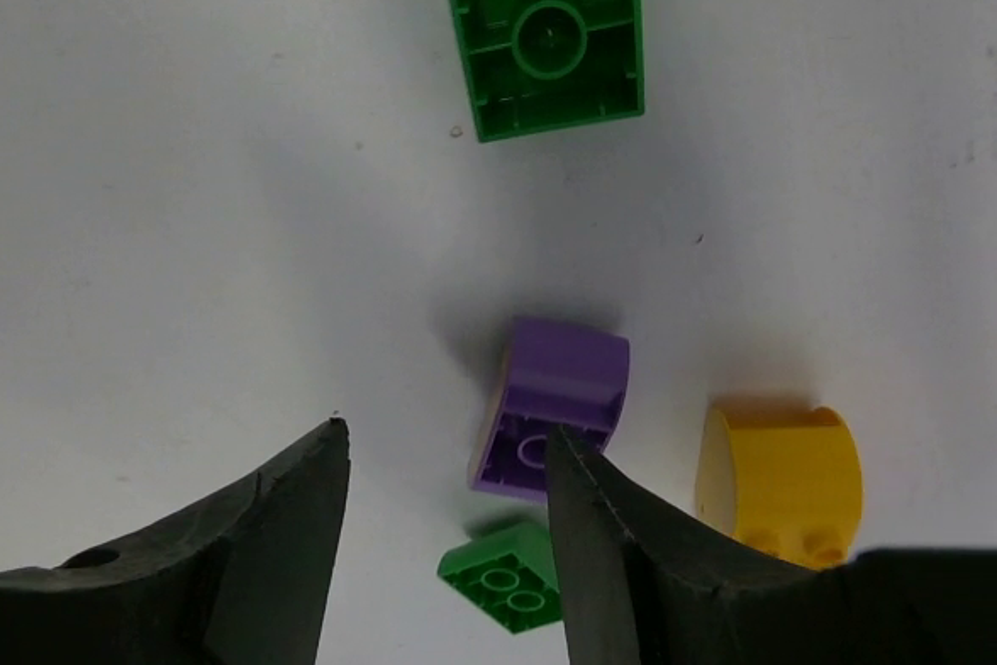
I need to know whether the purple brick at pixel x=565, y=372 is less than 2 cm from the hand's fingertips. no
